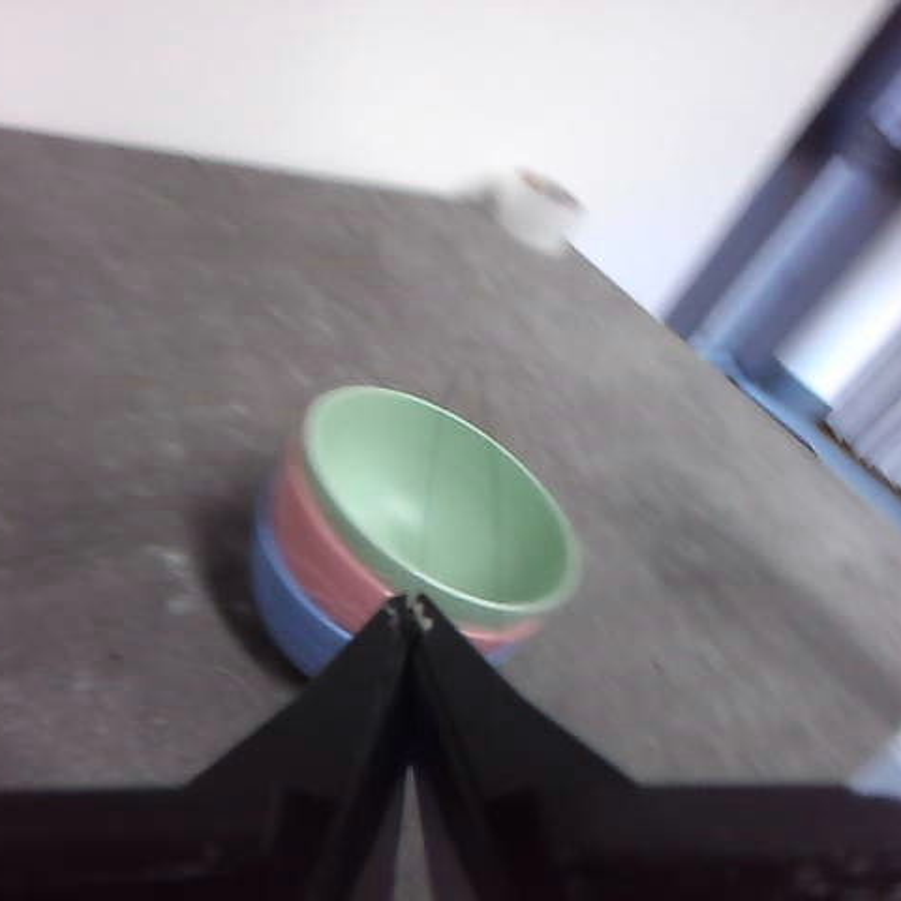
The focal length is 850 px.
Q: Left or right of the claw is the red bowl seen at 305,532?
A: Left
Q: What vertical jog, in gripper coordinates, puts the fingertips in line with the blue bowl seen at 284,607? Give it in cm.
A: Down: 12.1 centimeters
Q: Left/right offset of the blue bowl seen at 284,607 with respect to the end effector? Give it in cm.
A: Left: 5.4 centimeters
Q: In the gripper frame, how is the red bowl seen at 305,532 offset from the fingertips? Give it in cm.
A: Left: 4.4 centimeters / down: 8.7 centimeters / forward: 21.3 centimeters
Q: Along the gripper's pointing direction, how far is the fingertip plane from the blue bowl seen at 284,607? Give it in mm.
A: 209 millimeters
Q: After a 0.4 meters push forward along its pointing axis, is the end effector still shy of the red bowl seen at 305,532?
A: Nope
